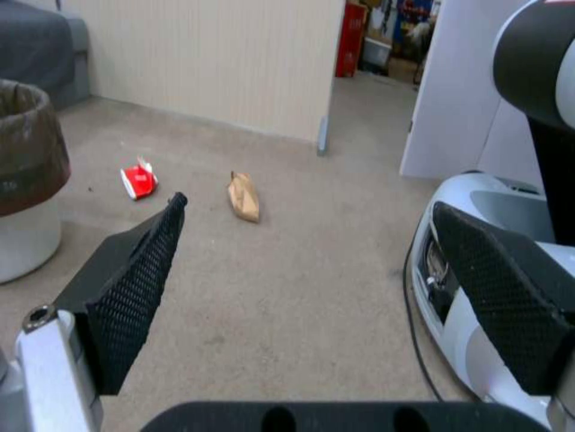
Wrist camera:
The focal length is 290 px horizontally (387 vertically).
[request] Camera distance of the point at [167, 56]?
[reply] Maybe 1452 millimeters.
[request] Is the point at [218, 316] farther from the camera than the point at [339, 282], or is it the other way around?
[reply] The point at [339, 282], by depth.
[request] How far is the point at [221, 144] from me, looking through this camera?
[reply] Close to 1336 millimeters.
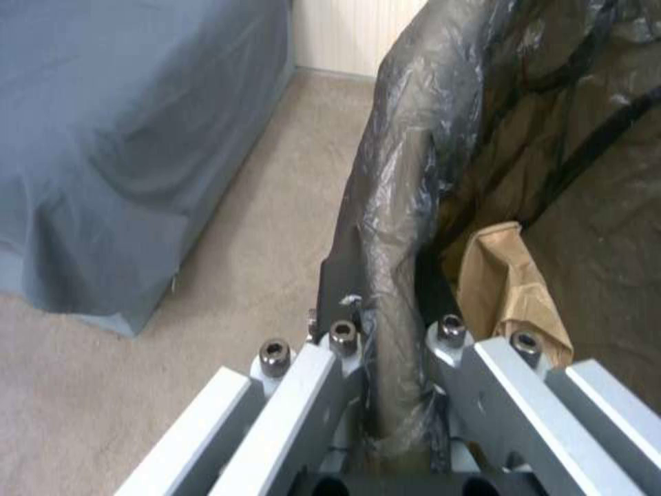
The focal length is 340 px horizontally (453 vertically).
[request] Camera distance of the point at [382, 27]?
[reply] Maybe 929 millimeters.
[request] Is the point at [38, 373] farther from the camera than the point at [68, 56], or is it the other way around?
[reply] The point at [38, 373], by depth.
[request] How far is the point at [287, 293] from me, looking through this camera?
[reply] Close to 630 millimeters.
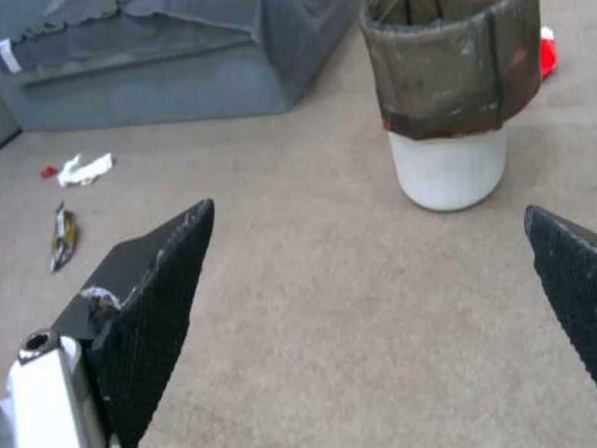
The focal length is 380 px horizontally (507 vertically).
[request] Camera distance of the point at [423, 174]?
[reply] Maybe 631 millimeters.
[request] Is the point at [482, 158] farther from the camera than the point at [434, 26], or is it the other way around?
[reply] The point at [482, 158], by depth.
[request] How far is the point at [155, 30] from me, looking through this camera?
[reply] Close to 1113 millimeters.
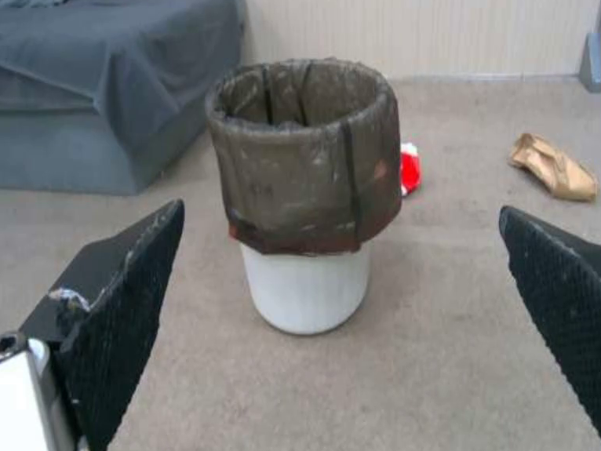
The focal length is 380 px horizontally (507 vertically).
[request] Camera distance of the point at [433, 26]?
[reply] Maybe 1365 millimeters.
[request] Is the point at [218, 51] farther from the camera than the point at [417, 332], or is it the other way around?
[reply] The point at [218, 51], by depth.
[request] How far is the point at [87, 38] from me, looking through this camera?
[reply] Close to 806 millimeters.
